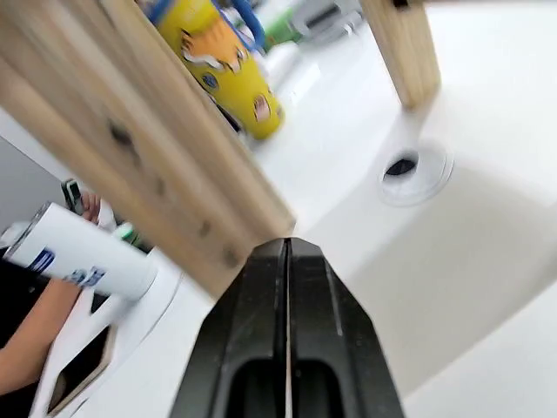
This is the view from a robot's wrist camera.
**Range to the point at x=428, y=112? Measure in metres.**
0.259

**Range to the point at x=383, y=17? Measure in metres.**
0.191

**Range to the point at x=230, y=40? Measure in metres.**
0.354

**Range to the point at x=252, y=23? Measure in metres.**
0.401

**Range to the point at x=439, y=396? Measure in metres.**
0.143

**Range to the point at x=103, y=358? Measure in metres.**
0.375

